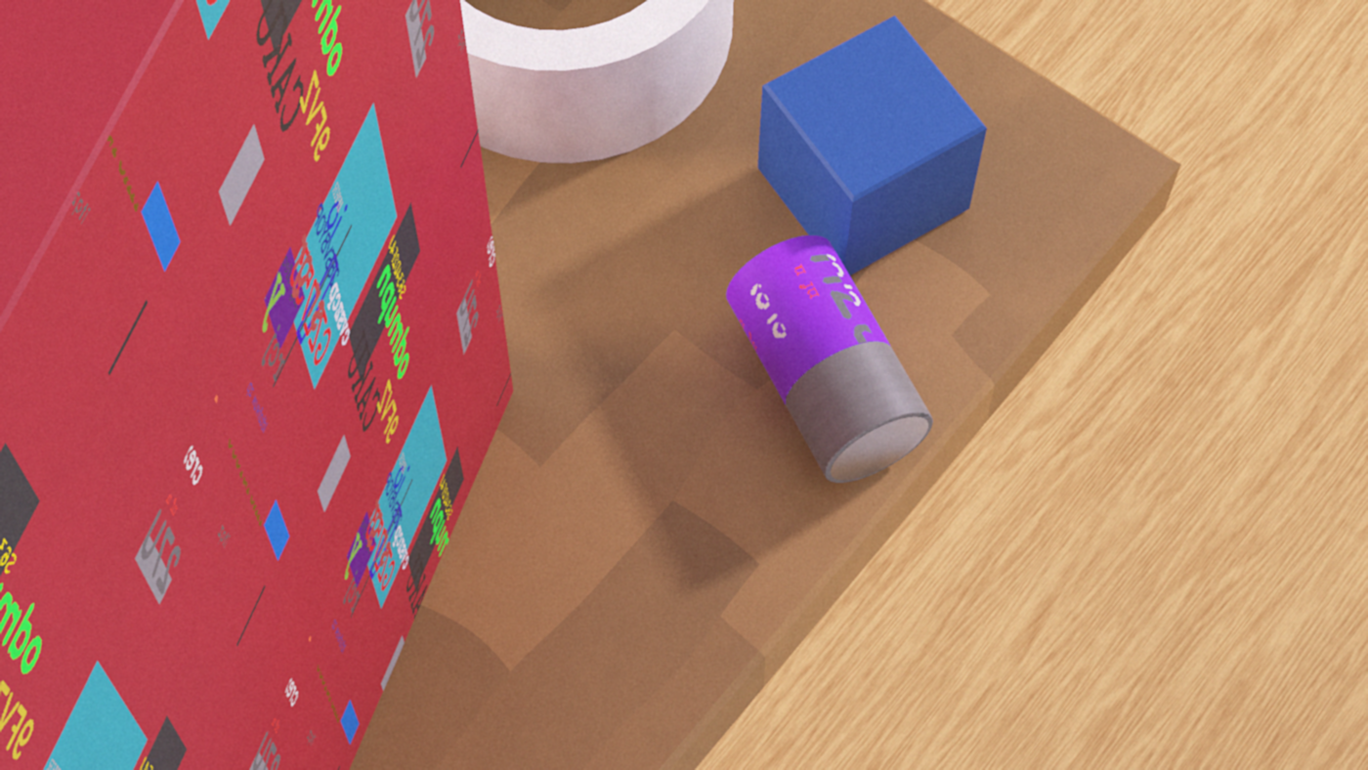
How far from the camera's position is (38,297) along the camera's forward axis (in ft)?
1.111

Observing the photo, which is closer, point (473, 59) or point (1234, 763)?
point (473, 59)

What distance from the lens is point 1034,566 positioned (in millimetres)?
1496

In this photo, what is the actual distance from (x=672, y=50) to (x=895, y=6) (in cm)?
9.1

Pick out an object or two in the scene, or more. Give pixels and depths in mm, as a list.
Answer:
- cube [870,145]: 644 mm

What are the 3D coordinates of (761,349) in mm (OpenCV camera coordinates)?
(21, -10, 643)

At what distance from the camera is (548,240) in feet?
2.235

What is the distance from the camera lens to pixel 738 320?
0.670 m

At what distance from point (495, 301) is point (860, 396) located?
100mm

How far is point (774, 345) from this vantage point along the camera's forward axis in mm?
637

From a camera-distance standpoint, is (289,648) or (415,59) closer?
(415,59)

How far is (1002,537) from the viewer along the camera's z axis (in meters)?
1.504

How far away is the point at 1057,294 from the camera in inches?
26.53

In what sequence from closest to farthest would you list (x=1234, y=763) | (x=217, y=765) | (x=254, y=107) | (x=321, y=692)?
(x=254, y=107)
(x=217, y=765)
(x=321, y=692)
(x=1234, y=763)

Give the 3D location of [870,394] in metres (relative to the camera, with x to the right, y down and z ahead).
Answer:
(0.049, 0.002, 0.622)

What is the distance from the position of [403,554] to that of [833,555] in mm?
120

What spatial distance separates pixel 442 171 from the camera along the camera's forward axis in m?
0.521

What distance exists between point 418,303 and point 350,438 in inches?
1.51
